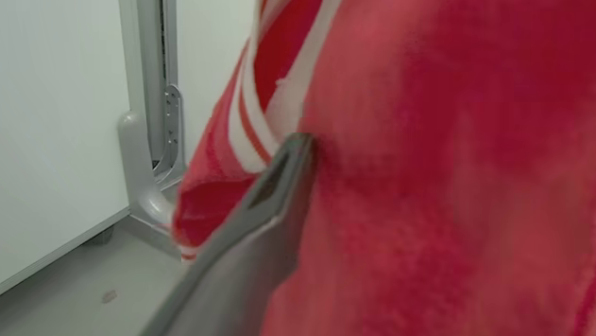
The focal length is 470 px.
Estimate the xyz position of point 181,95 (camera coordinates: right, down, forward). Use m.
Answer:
(-0.206, -0.134, 0.893)

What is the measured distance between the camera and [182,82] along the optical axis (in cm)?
87.6

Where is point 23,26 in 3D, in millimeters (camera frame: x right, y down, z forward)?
(-314, -164, 594)

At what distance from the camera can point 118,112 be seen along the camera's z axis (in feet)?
2.495

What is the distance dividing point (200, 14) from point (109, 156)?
0.264 m

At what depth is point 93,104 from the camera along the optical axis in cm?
71.9

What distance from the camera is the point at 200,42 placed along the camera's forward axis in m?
0.812

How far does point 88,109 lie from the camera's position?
2.345 feet

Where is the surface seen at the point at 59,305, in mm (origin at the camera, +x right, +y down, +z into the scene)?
(-362, 209, 801)

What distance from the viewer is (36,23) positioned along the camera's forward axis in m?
0.604

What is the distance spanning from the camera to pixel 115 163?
31.49 inches

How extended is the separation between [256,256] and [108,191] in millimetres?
786

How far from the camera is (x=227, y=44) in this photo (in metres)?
0.781

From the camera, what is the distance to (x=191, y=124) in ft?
2.967
